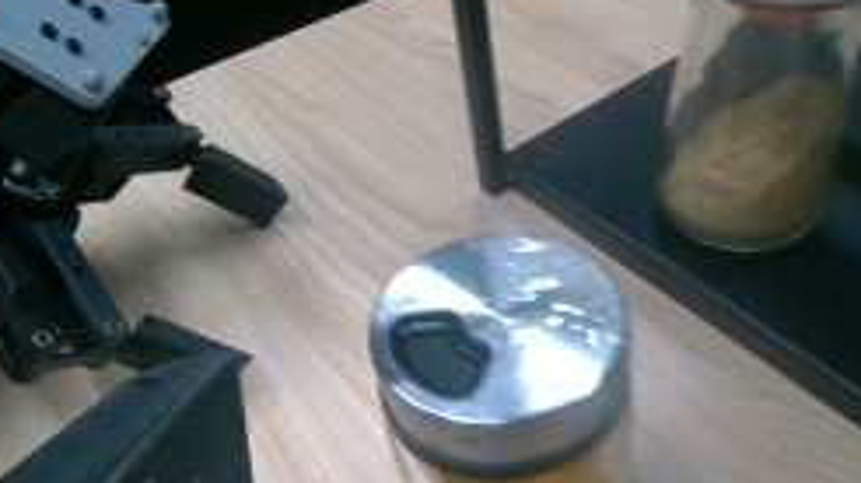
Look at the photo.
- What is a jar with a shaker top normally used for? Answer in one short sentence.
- It is used to store and sprinkle seasoning or spices.
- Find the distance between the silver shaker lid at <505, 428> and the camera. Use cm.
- I'd say 13.2 cm.
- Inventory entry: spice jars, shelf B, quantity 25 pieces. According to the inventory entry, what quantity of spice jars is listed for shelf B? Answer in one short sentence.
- The entry lists 25 pieces.
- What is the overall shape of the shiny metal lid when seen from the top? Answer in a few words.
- Round, like a disc
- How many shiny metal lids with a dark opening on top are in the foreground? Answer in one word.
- One
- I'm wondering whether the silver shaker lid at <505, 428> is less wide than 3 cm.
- No
